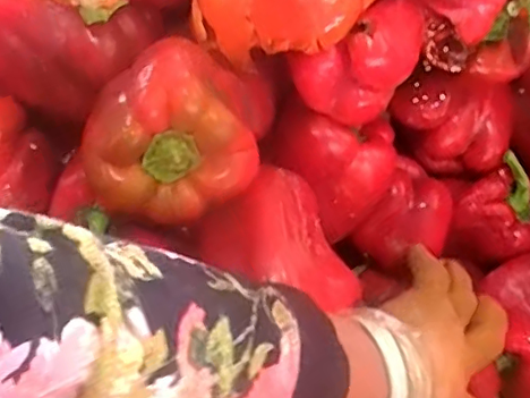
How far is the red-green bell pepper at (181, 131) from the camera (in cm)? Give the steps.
Opposite edges: (170, 36), (169, 226)
True span ~ 11.9 cm
Apparent span = sqrt((170 - 169)**2 + (226 - 36)**2) = 190 px
Focal length ~ 640 px
Distance from the camera = focal length * true span / apparent span = 640 * 11.9 / 190 = 40.1 cm
